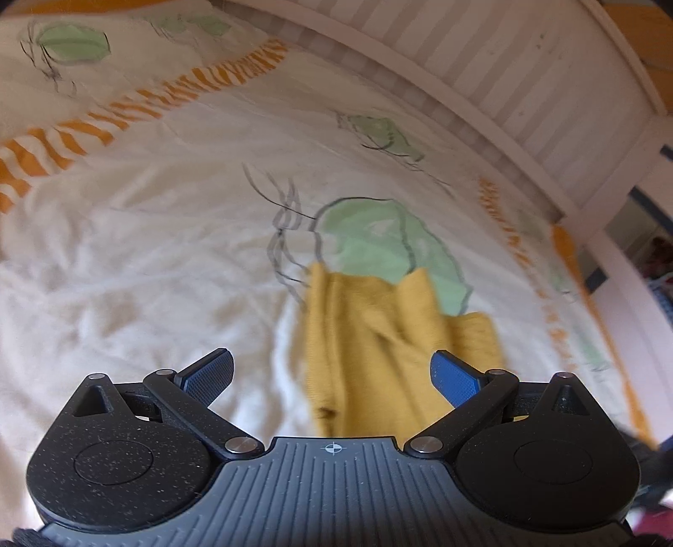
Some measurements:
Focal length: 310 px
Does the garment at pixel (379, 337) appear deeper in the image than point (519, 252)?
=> no
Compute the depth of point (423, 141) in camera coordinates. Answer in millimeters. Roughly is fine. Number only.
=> 878
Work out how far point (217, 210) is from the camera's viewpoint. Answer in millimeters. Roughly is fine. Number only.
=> 271
